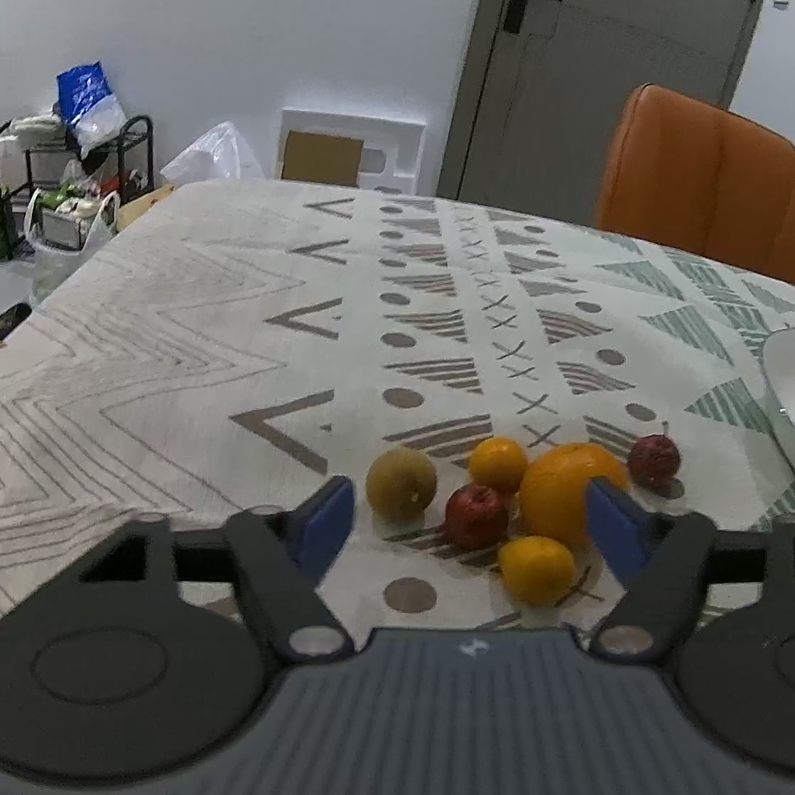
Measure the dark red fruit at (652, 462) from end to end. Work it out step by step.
True span ≈ 2.6 cm
Opposite edges: (639, 485), (669, 436)
Span in the image = √((669 - 639)² + (485 - 436)²) = 57 px
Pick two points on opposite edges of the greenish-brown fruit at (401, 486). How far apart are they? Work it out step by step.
True span ≈ 3.1 cm
Opposite edges: (401, 445), (401, 526)
Span in the image = 526 - 445 = 81 px
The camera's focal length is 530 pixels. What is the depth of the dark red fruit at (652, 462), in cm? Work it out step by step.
Depth = focal length · true span / span in the image = 530 · 2.6 / 57 = 24.2 cm
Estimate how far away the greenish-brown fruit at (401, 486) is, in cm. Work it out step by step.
Depth = focal length · true span / span in the image = 530 · 3.1 / 81 = 20.3 cm
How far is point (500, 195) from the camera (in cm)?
167.5
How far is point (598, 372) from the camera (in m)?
0.29
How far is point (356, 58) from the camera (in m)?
1.38
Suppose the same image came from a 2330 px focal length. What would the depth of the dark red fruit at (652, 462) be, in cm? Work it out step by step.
Depth = focal length · true span / span in the image = 2330 · 2.6 / 57 = 106.3 cm
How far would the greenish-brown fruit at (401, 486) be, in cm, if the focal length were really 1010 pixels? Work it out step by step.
Depth = focal length · true span / span in the image = 1010 · 3.1 / 81 = 38.7 cm
